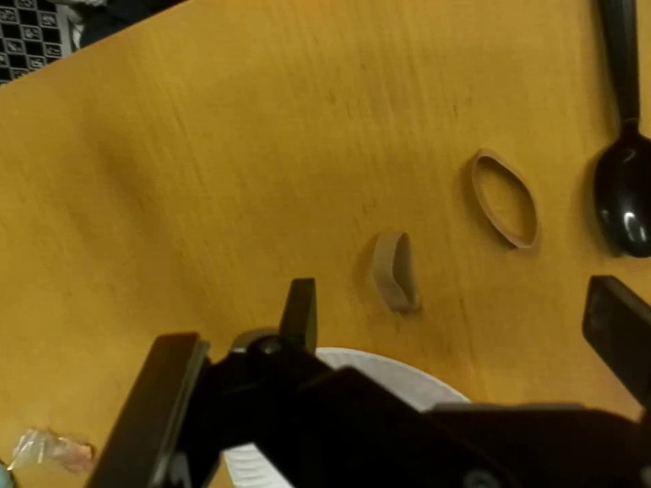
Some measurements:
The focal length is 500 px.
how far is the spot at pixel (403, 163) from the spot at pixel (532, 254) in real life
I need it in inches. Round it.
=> 3 inches
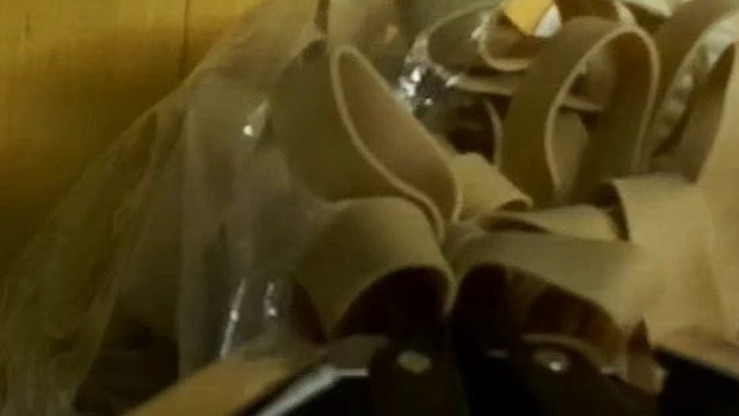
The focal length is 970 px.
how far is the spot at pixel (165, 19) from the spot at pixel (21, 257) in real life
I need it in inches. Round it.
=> 3 inches
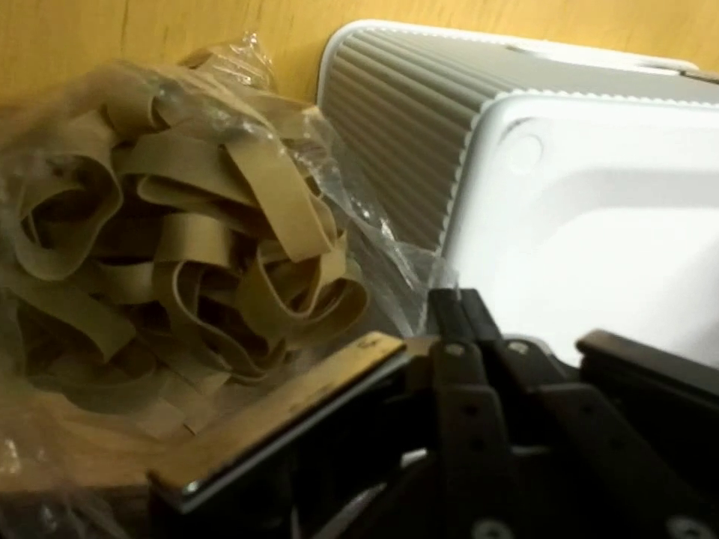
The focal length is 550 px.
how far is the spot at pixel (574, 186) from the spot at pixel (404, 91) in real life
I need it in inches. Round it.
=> 3 inches
